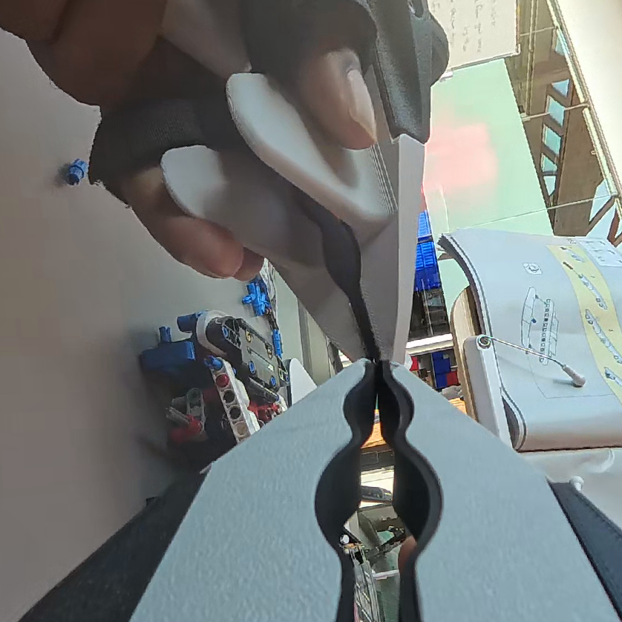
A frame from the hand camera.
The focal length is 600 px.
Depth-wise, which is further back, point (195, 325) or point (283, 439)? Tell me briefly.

I'd go with point (195, 325).

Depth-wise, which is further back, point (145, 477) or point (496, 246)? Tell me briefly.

I'd go with point (496, 246).

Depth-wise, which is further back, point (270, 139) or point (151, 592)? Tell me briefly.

I'd go with point (270, 139).

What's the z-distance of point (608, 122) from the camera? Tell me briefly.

Its depth is about 496.9 centimeters.

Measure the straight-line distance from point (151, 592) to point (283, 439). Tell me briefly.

Straight line: 3.6 centimeters.

